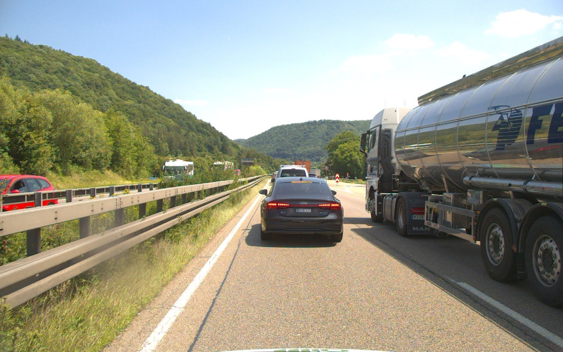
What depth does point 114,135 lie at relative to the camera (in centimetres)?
7735

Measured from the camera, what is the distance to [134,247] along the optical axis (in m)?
6.84

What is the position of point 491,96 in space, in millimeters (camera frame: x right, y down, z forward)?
(3430, -1227, 7911)

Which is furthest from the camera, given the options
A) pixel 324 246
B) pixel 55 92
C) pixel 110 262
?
pixel 55 92

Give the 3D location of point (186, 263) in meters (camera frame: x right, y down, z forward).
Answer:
(-1.63, 1.41, 7.72)

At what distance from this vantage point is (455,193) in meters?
10.00

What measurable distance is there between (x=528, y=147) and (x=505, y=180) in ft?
2.75

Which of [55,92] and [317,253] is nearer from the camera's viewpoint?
[317,253]

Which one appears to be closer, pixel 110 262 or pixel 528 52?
pixel 110 262

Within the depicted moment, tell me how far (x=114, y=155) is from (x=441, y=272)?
78.5 m

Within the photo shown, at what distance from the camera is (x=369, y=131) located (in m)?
16.3

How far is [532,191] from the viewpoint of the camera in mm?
6480

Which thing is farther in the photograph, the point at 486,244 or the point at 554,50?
the point at 486,244

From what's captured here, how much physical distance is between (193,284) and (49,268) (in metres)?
2.68

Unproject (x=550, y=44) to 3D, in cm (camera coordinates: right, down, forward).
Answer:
(389, -180, 695)

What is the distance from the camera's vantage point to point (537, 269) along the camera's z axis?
6059mm

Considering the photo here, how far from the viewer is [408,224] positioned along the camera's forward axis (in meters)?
11.6

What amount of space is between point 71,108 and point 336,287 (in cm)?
5739

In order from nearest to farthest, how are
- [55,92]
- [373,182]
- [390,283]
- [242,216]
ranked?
[390,283]
[373,182]
[242,216]
[55,92]

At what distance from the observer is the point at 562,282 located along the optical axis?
5.56 meters

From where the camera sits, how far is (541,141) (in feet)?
20.2

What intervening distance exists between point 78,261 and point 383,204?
1044 centimetres

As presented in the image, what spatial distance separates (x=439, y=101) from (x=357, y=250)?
3945 mm
